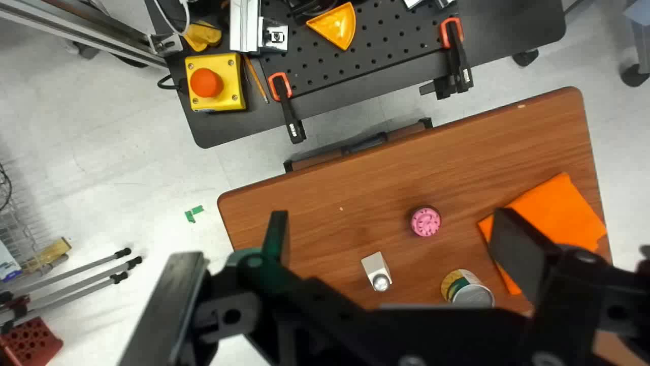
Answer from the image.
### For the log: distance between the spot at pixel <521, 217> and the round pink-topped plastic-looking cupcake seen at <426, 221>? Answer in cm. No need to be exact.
46 cm

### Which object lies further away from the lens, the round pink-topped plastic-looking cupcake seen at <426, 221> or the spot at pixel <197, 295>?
the round pink-topped plastic-looking cupcake seen at <426, 221>

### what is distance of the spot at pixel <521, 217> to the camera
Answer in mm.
147 mm

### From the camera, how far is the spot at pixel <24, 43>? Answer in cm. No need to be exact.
125 cm

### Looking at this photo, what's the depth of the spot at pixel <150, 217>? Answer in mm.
1375 mm

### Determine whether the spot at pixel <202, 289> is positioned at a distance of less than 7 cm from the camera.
nope

